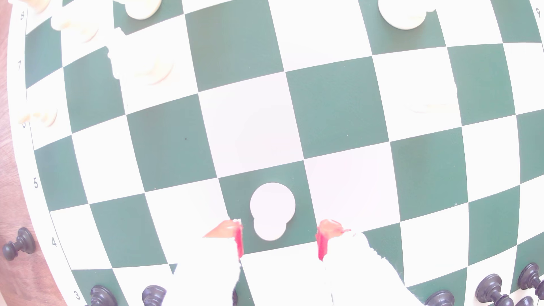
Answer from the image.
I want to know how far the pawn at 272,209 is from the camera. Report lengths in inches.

5.7in.

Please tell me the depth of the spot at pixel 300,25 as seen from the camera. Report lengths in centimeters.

13.5cm.

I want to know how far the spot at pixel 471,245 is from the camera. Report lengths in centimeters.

15.1cm.

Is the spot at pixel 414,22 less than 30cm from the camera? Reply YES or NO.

YES.

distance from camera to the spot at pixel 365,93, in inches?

5.5in.

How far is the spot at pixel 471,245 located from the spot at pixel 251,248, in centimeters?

11.0cm.

